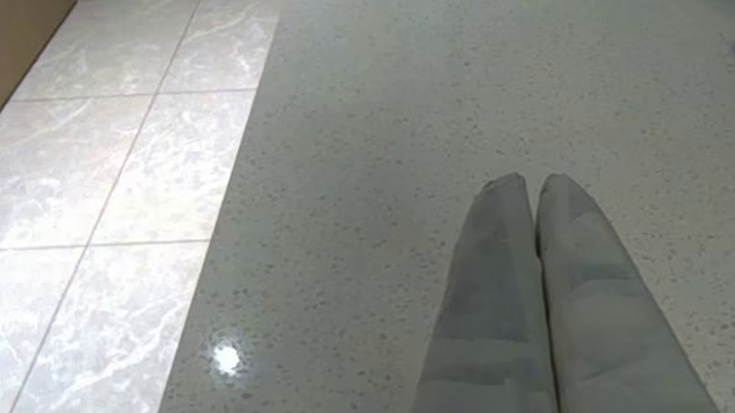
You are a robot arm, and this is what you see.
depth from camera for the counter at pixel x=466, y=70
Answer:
Roughly 24.6 inches from the viewpoint.
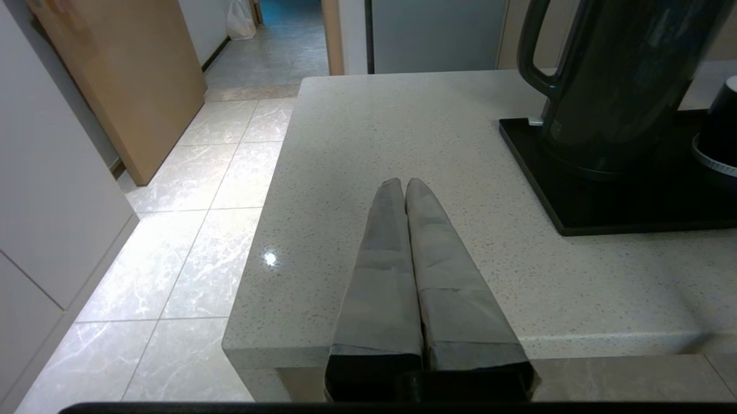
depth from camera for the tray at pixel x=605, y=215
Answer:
Roughly 17.1 inches from the viewpoint.
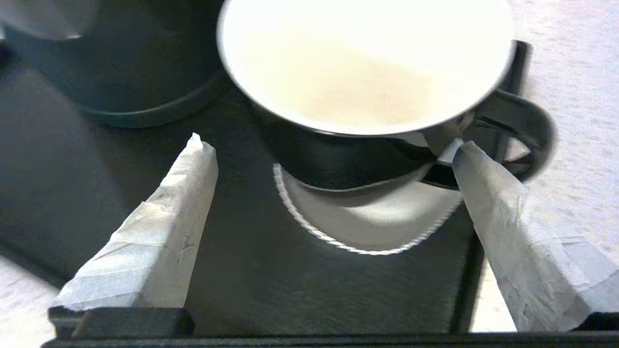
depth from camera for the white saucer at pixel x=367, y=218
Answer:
Roughly 6.6 inches from the viewpoint.
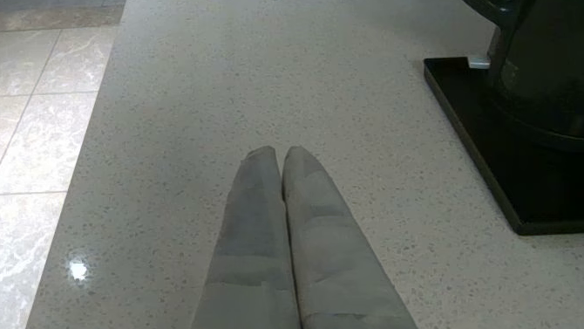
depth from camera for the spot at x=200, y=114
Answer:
Roughly 22.4 inches from the viewpoint.
